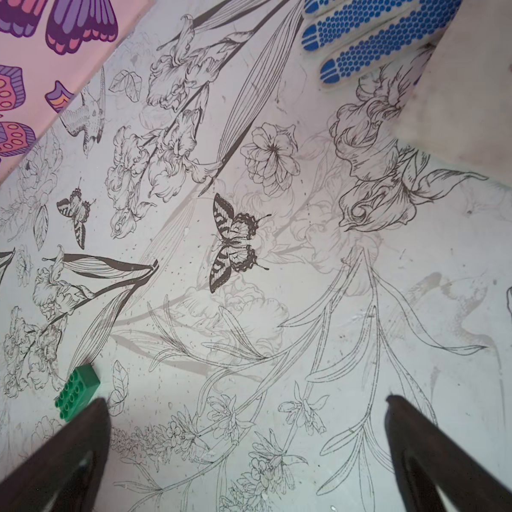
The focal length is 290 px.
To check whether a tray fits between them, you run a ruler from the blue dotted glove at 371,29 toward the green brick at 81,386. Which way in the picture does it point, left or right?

Left.

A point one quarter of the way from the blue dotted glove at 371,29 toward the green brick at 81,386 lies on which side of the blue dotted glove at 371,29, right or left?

Left.

